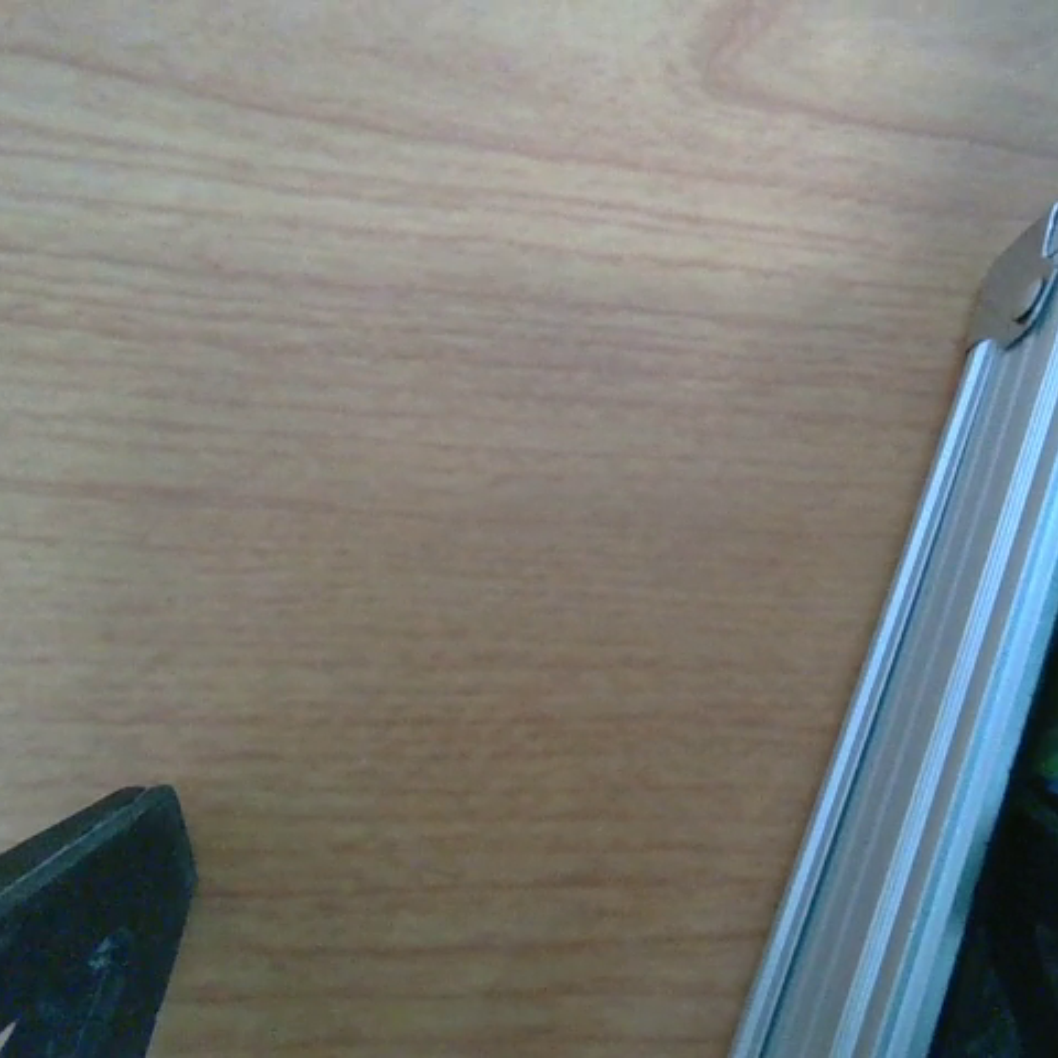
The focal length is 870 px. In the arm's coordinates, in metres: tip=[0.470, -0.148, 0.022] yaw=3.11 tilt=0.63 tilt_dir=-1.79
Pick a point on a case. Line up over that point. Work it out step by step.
Case: pixel (858, 959)
Spot straight below the gripper: (573, 831)
Offset right in the image ≈ 0.025 m
Offset up in the image ≈ -0.009 m
Image right, in the arm's axes = (cos(yaw), sin(yaw)) = (cos(3.11), sin(3.11)) = (-1.000, 0.032)
Image up, in the arm's axes = (-sin(yaw), cos(yaw)) = (-0.032, -1.000)
Move = offset right × image right + offset up × image up = 0.025 × (-1.000, 0.032) + (-0.009) × (-0.032, -1.000) = (-0.025, 0.010) m
Goal = tip + move = (0.470, -0.148) + (-0.025, 0.010) = (0.445, -0.138) m
Distance to move = √((-0.025)² + 0.010²) = 0.027 m
Lined up already (within 0.02 m)? 0.027 ≥ 0.02, so no
